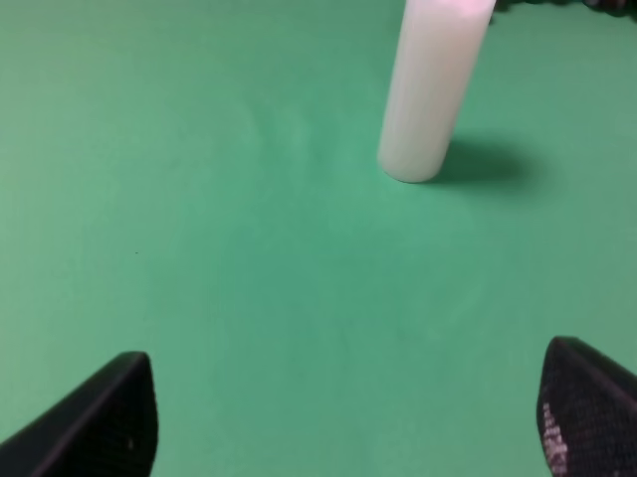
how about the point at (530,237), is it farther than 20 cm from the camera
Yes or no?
yes
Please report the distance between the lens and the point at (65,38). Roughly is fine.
The z-distance from the camera to the point at (65,38) is 52 cm.
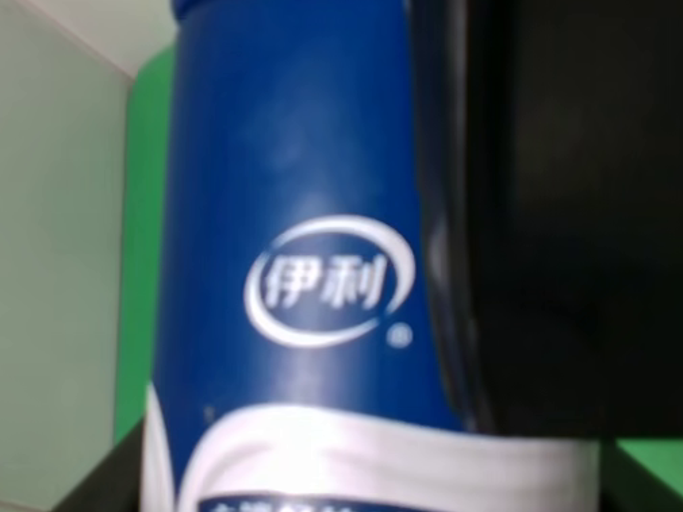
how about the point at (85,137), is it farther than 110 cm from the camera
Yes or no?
no
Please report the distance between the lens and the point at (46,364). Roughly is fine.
The z-distance from the camera to the point at (46,364) is 52 cm.
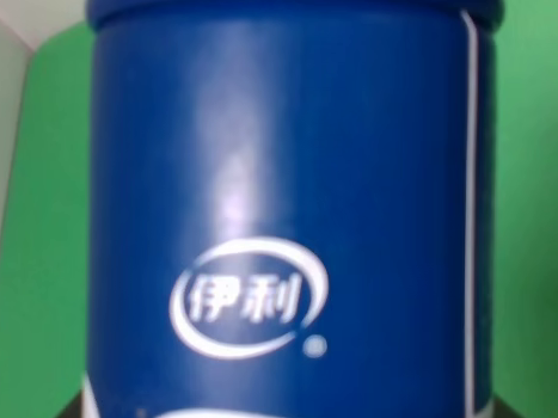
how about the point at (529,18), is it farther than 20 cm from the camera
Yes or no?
yes
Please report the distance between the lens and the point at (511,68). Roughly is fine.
The z-distance from the camera to the point at (511,68) is 35 cm.
